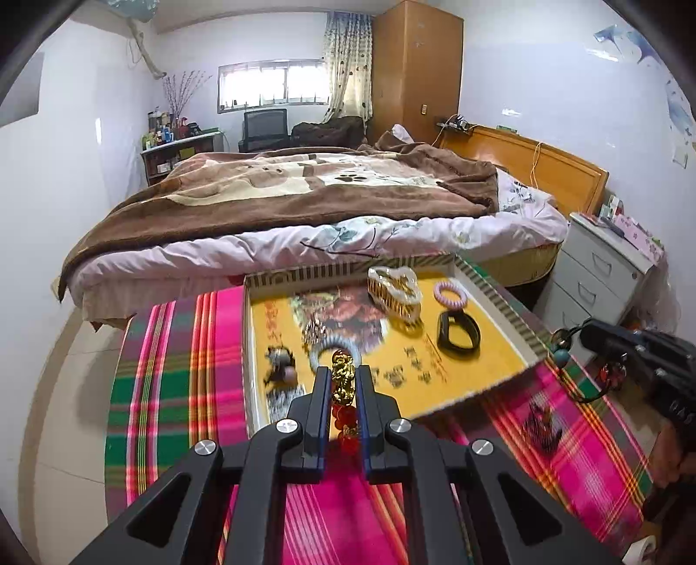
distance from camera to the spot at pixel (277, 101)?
207.8cm
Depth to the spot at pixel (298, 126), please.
203.2cm
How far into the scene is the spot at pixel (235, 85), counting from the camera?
182.7cm
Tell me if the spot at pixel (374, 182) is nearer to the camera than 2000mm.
Yes
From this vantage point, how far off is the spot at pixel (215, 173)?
94.9cm
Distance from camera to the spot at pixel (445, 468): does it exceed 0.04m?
Yes
